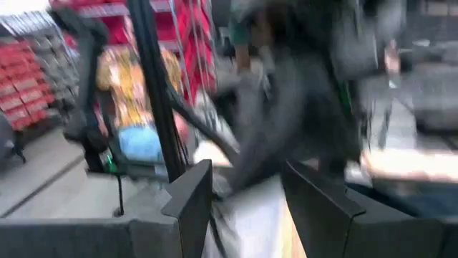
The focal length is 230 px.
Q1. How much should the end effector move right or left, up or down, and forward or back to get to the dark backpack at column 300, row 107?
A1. Shift 30 millimetres right, 22 millimetres up and 29 millimetres forward.

